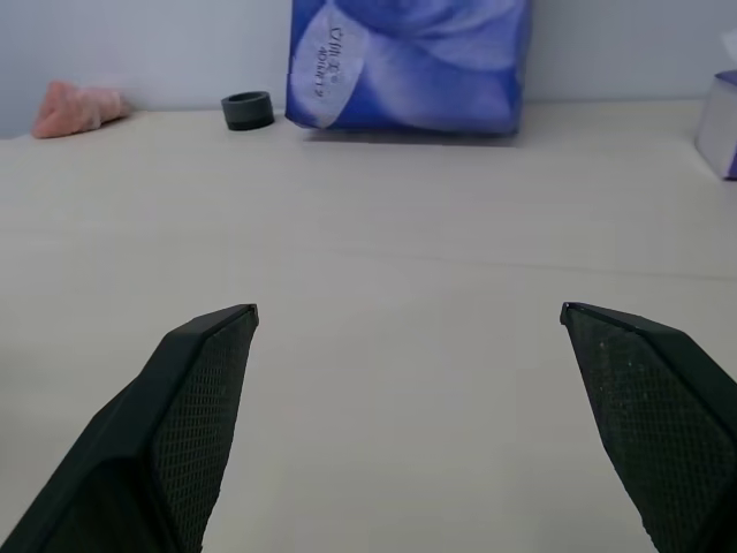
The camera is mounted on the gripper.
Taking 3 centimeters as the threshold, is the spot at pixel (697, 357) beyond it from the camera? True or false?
true
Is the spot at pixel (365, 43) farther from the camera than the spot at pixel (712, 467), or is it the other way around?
the spot at pixel (365, 43)
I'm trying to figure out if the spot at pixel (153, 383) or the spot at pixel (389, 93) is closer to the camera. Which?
the spot at pixel (153, 383)
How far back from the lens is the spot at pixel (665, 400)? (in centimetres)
6.9 centimeters
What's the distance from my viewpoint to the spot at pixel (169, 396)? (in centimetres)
6.3 centimeters
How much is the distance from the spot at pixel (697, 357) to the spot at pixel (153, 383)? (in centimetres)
8.3 centimeters
